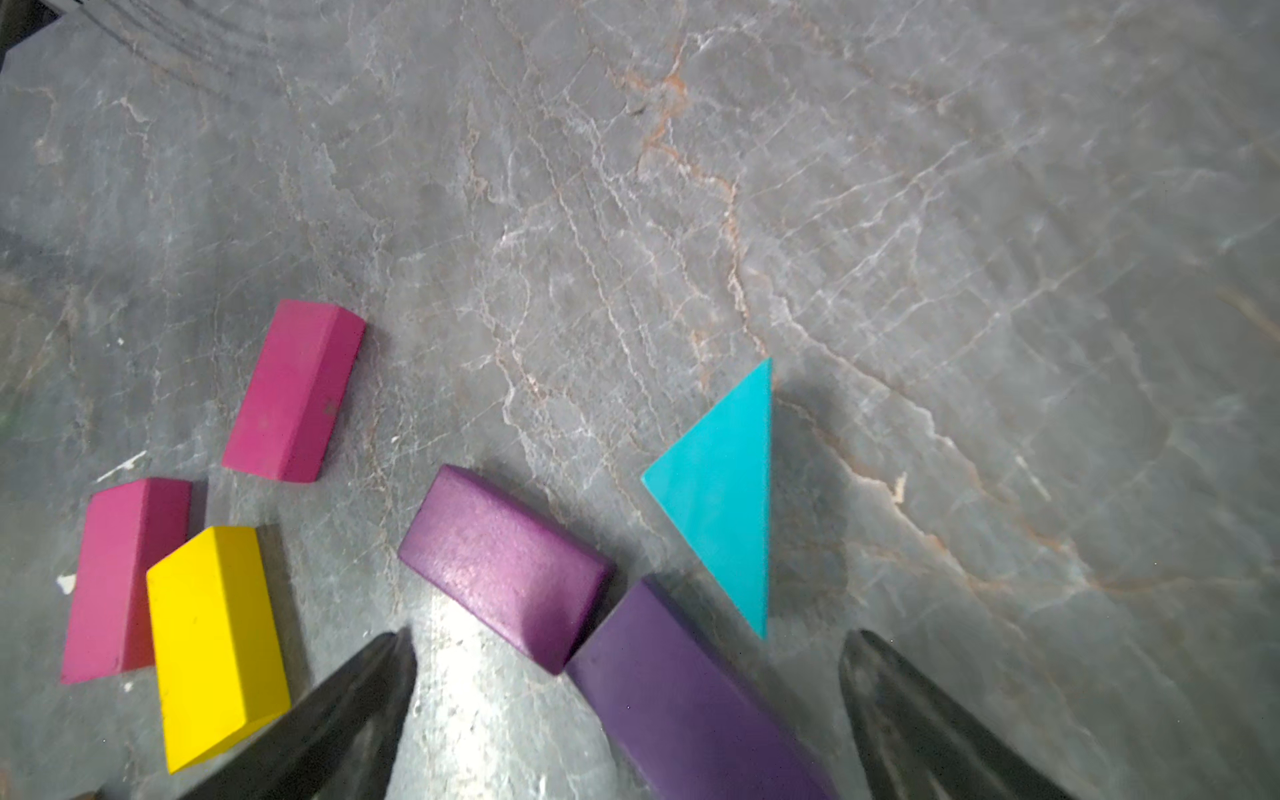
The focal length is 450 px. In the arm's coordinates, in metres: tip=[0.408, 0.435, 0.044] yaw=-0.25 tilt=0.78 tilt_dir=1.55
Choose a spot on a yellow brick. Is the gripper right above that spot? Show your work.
Yellow brick: pixel (220, 668)
Going straight down, the gripper lands at: (644, 637)
Offset right in the picture: about -0.133 m
Offset up in the picture: about -0.014 m
Picture right, in the arm's axes = (cos(yaw), sin(yaw)) = (cos(-0.25), sin(-0.25)) = (0.969, -0.247)
Picture up, in the arm's axes = (-sin(yaw), cos(yaw)) = (0.247, 0.969)
Move = offset right * picture right + offset up * picture up = -0.133 * (0.969, -0.247) + (-0.014) * (0.247, 0.969) = (-0.132, 0.019) m
New position = tip + move = (0.408, 0.435) + (-0.132, 0.019) = (0.276, 0.454) m
Distance to move = sqrt((-0.132)^2 + 0.019^2) = 0.133 m
Lined up (within 0.02 m)? 0.133 >= 0.02, so no
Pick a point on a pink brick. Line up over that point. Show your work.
Pink brick: pixel (282, 429)
Going straight down, the gripper lands at: (644, 637)
Offset right in the picture: about -0.125 m
Offset up in the picture: about 0.055 m
Picture right, in the arm's axes = (cos(yaw), sin(yaw)) = (cos(-0.25), sin(-0.25)) = (0.969, -0.247)
Picture up, in the arm's axes = (-sin(yaw), cos(yaw)) = (0.247, 0.969)
Move = offset right * picture right + offset up * picture up = -0.125 * (0.969, -0.247) + 0.055 * (0.247, 0.969) = (-0.108, 0.084) m
New position = tip + move = (0.408, 0.435) + (-0.108, 0.084) = (0.300, 0.519) m
Distance to move = sqrt((-0.108)^2 + 0.084^2) = 0.137 m
Lined up before the move (within 0.02 m)? 0.137 >= 0.02, so no
